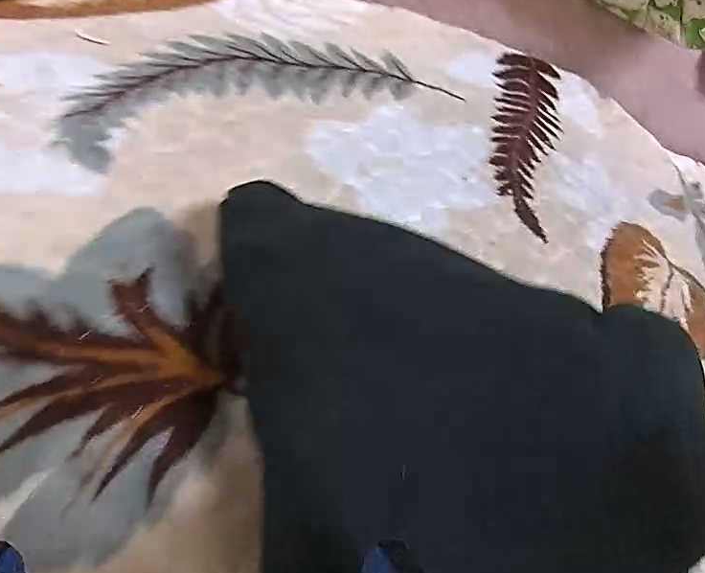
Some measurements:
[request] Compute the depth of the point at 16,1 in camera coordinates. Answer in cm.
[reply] approx. 27.5 centimeters
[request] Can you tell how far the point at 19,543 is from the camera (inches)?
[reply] approx. 5.3 inches
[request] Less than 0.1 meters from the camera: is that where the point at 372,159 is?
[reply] no
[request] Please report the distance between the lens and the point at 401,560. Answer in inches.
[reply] approx. 4.1 inches
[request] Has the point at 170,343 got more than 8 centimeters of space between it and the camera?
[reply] yes
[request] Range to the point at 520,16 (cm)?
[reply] approx. 43.6 centimeters
